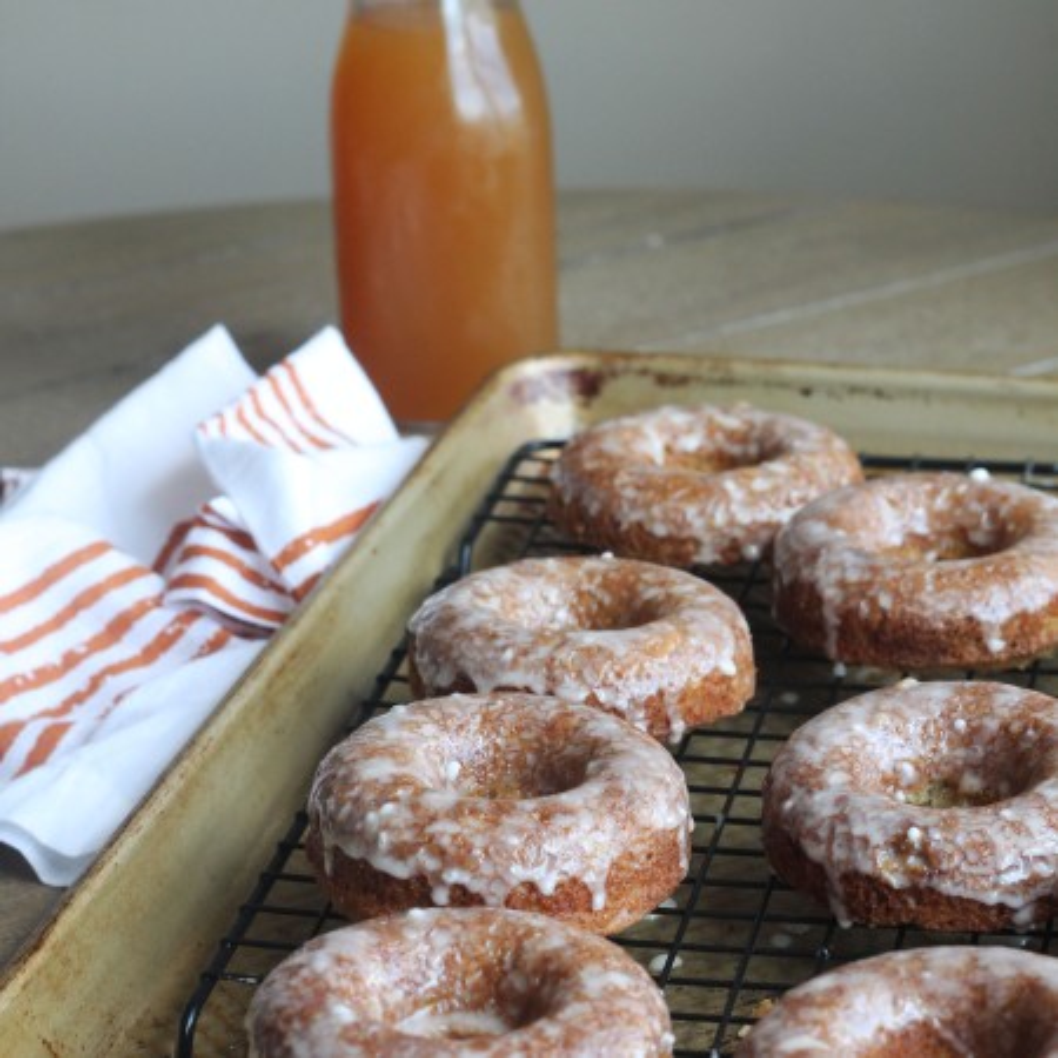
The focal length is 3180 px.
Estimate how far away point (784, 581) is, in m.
0.805
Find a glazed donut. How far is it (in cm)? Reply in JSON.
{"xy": [499, 812], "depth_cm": 66.9}
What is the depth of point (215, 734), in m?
0.704
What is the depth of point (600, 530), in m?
0.852
